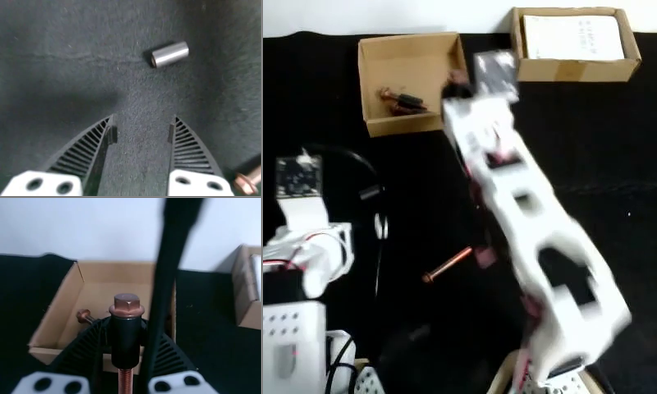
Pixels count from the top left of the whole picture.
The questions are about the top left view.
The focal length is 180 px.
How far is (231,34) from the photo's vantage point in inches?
7.68

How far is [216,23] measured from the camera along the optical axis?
19.9cm

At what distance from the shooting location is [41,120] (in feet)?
0.616

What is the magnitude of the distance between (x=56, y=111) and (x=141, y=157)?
0.097m

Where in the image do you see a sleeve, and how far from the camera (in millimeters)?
(170, 54), 180 millimeters

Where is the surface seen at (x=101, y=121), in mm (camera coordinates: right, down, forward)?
(-19, 15, 118)

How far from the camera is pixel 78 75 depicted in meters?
0.195

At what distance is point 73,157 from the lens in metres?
0.091

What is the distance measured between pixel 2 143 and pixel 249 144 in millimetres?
240

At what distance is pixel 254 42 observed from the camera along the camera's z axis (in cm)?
19.2

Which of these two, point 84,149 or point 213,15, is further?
point 213,15

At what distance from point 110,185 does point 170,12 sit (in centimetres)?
18.9

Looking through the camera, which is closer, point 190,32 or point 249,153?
point 249,153

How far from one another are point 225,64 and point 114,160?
0.148 meters

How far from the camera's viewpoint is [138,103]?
7.32 inches

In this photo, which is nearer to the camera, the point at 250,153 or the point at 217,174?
the point at 217,174

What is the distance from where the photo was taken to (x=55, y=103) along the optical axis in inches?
7.49

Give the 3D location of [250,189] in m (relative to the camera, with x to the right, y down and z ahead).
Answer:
(0.105, 0.080, 0.160)
